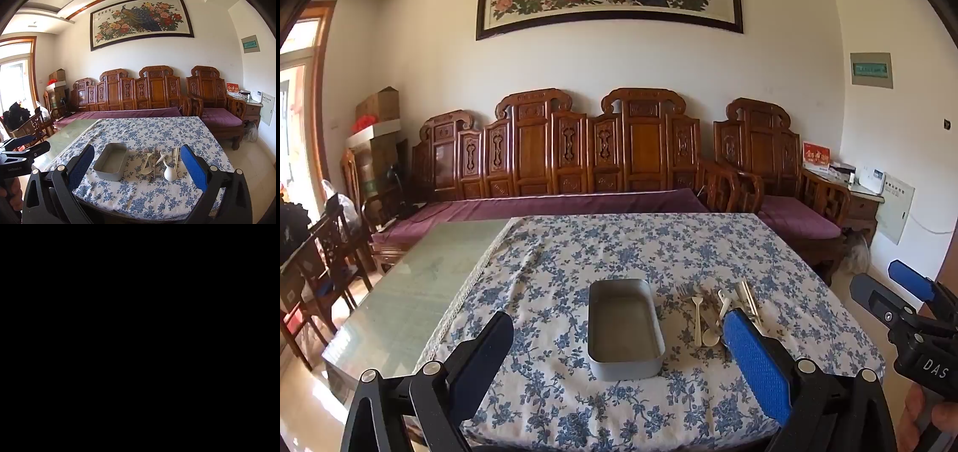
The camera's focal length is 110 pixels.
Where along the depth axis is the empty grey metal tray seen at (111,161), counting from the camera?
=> Roughly 0.50m
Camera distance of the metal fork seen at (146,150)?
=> Roughly 0.56m
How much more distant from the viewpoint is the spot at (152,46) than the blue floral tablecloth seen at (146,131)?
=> Roughly 0.65m
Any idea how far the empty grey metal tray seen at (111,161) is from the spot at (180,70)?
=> Roughly 1.56m
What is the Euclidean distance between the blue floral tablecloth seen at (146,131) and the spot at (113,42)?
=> Roughly 1.62m
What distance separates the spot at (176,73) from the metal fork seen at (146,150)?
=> Roughly 1.37m
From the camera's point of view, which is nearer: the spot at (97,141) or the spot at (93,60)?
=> The spot at (97,141)
